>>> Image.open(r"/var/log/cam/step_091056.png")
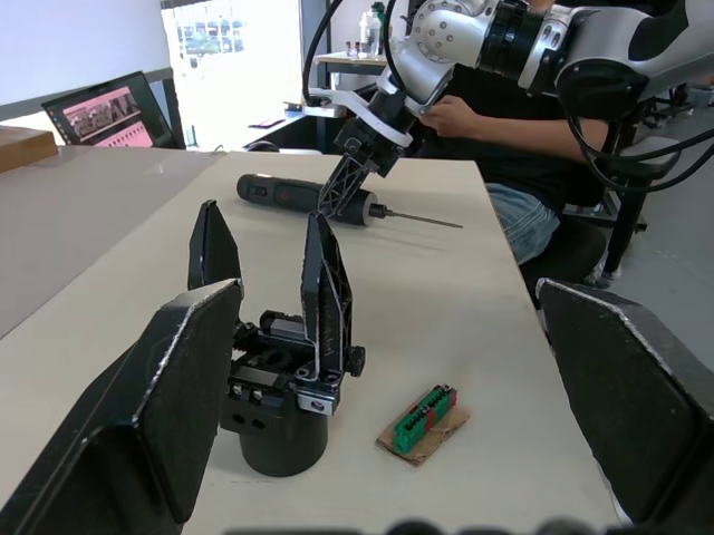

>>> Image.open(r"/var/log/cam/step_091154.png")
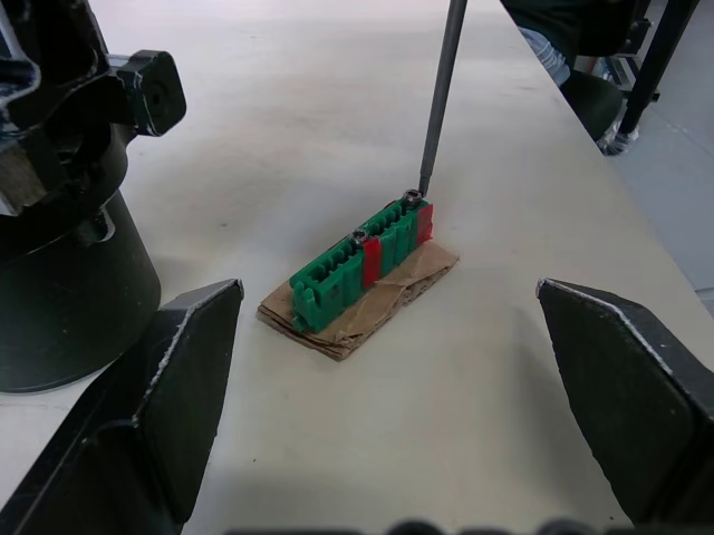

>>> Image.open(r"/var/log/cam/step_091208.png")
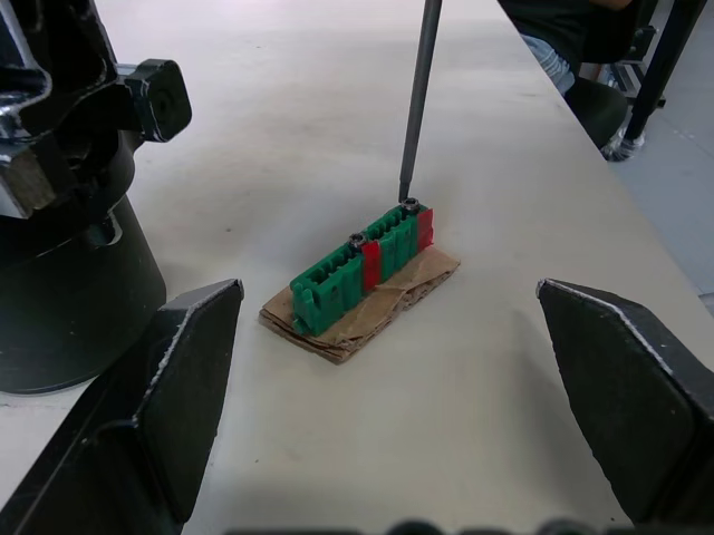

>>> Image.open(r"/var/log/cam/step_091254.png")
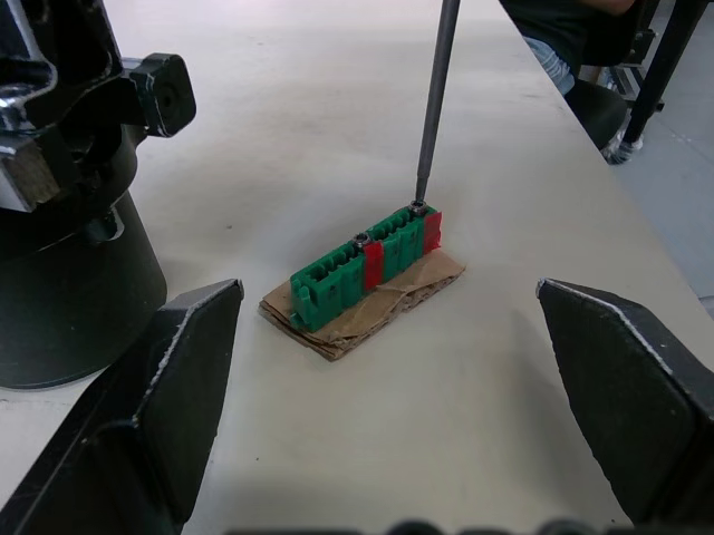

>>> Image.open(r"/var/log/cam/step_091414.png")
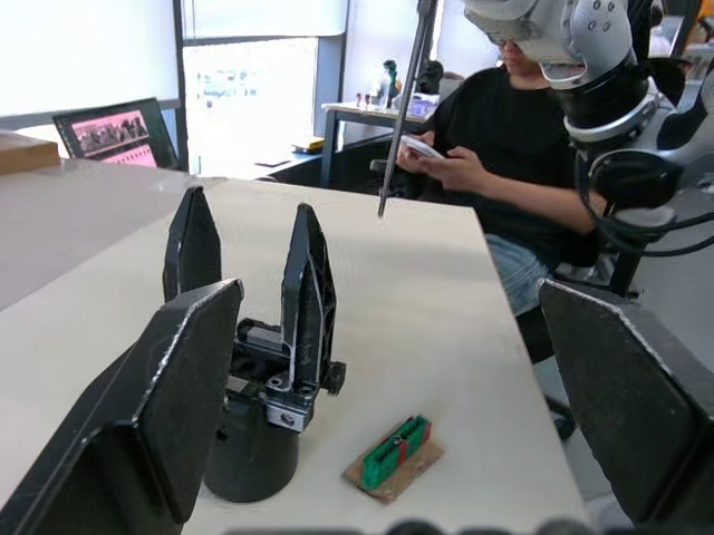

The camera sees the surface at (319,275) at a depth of 17.1 centimetres.
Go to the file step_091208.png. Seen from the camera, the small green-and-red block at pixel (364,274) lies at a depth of 11.3 centimetres.
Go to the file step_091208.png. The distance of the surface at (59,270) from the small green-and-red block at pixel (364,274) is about 6.5 centimetres.
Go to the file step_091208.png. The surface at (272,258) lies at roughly 13.2 centimetres from the camera.
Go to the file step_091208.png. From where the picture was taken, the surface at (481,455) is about 8.9 centimetres away.
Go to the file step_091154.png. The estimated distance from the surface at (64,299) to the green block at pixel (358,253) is 6.3 centimetres.
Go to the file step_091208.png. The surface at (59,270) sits 8.3 centimetres from the camera.
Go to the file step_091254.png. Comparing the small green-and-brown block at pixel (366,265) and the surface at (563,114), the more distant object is the surface at (563,114).
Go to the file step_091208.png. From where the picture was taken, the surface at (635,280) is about 12.5 centimetres away.
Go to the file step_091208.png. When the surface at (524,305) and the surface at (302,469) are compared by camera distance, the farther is the surface at (524,305).
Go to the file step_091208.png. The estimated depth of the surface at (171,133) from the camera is 8.0 centimetres.
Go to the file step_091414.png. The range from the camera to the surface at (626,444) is 7.1 centimetres.
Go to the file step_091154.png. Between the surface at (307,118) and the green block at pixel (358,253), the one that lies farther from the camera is the surface at (307,118).
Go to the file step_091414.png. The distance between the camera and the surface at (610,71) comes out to 29.8 centimetres.
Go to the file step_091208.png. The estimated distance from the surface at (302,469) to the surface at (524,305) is 7.0 centimetres.
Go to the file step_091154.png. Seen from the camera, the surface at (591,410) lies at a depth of 8.0 centimetres.
